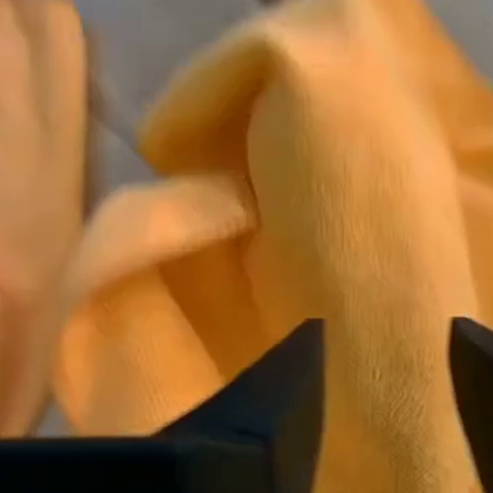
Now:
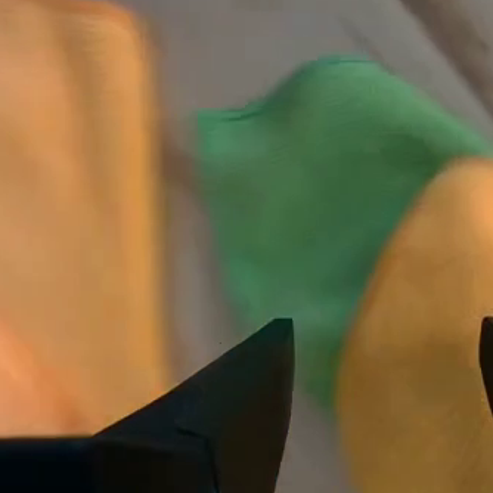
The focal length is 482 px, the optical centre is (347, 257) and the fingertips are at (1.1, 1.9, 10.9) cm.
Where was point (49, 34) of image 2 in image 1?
[12, 16]
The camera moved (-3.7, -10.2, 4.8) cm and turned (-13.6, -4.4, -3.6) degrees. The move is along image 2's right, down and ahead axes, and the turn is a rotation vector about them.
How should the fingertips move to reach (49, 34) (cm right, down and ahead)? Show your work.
In image 1: (12, 16)
Lens distortion: small
With the camera's turn undone = (12, 16) rotated by (13.6, 4.4, 3.6) degrees = (35, -155)
Disparity in y = -155 - 34 = -189 px
Pixels from centre = -155 - 257 = -412 px
Depth = (focal length * move down - pixels from centre * move ahead) / disparity = (482 * (-10.2) - (-412) * 4.8) / (-189) = (-4916.4 - (-1977.6)) / (-189) = -2938.8 / (-189) = 15.5 cm
Right of the camera ≈ -9.7 cm
Down from the camera ≈ -7.3 cm
From the fingertips = (right, down, depth) - fingertips = (-9.7, -7.3, 15.5) - (1.1, 1.9, 10.9) = (-10.8, -9.2, 4.6) cm
If I closed now, would that point be between the fingertips? no
